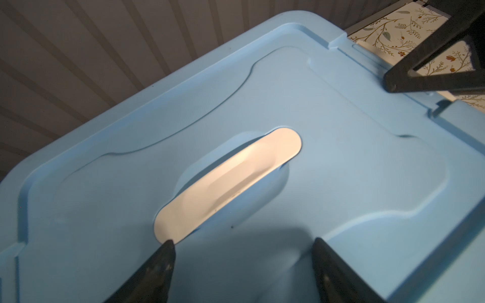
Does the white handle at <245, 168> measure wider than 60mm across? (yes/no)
No.
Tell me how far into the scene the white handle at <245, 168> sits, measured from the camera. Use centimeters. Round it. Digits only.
12
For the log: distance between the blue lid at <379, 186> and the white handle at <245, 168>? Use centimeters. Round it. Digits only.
8
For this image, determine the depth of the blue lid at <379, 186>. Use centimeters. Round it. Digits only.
10
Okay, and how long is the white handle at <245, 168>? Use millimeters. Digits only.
115
